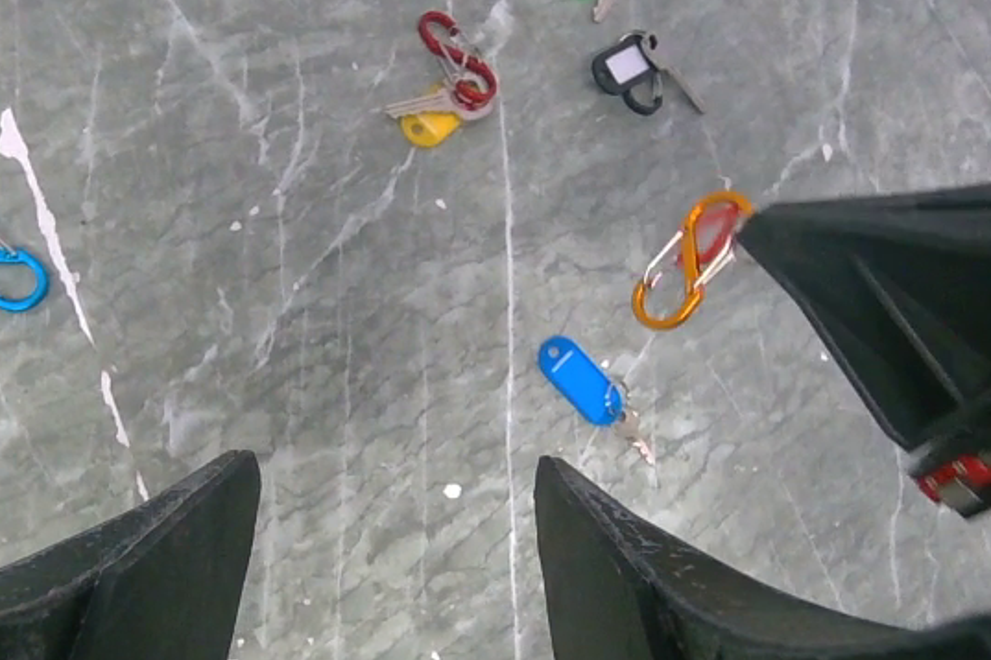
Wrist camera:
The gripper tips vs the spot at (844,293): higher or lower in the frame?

Lower.

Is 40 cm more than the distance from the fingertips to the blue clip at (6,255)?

Yes.

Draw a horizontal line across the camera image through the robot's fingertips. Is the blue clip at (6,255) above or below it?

Above.

